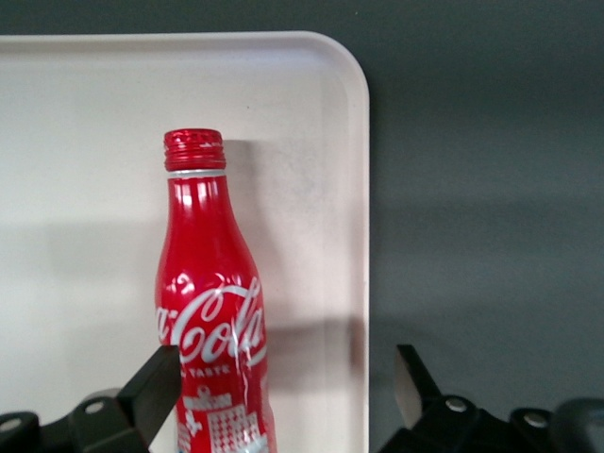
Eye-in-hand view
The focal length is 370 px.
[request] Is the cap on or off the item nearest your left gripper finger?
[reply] On
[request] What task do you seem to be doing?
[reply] Possibly picking up or placing a bottle
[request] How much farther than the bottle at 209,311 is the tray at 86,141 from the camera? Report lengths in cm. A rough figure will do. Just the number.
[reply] 4
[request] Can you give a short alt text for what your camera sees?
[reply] Red Coca-Cola bottle on a white tray, between gripper fingers
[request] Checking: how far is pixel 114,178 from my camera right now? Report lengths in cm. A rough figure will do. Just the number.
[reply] 20
